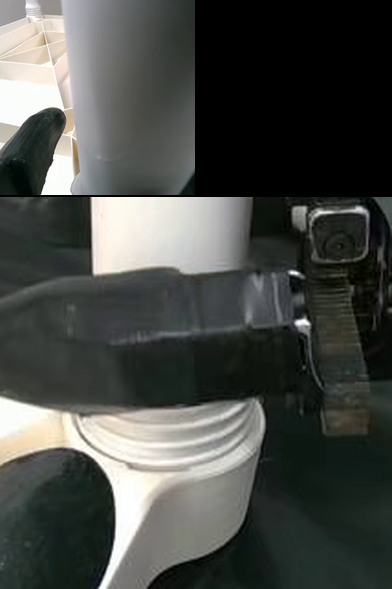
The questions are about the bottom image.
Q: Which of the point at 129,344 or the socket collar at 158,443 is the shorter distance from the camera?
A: That would be the point at 129,344.
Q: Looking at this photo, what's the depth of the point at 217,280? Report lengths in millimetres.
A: Roughly 139 millimetres.
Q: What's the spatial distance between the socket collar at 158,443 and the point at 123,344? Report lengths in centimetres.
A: About 5.7 centimetres.
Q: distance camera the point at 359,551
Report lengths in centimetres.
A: Approximately 22.9 centimetres.
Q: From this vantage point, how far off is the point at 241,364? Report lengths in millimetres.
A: It's about 138 millimetres away.
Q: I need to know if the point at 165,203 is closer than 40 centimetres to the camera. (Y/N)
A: Y
